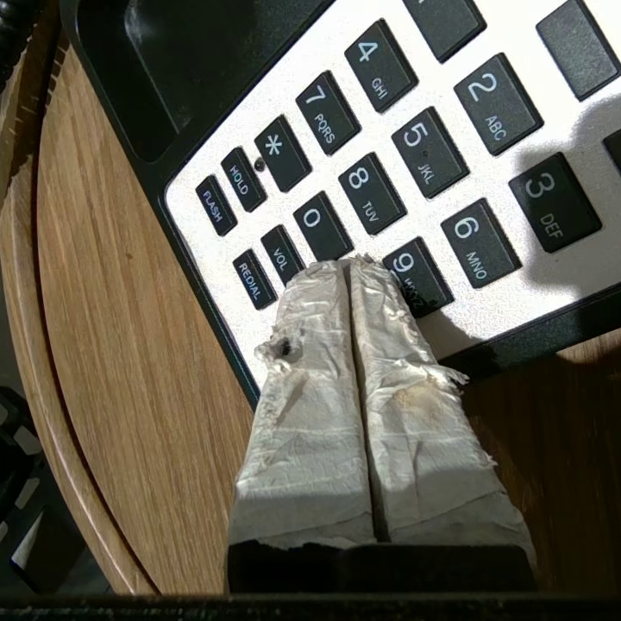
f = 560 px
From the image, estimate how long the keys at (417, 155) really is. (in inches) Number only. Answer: 0.6
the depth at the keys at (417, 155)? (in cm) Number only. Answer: 10.7
